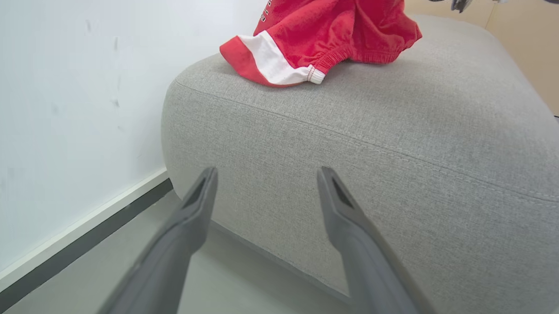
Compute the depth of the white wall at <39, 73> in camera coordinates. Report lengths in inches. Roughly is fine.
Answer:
Approximately 13 in.
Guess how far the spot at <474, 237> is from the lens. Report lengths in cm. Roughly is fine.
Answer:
Approximately 23 cm.
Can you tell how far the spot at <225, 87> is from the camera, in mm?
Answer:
Approximately 335 mm.
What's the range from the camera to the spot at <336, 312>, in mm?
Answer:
Approximately 423 mm.
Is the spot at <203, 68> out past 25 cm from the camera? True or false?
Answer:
True.
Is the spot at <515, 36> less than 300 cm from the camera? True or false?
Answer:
True.
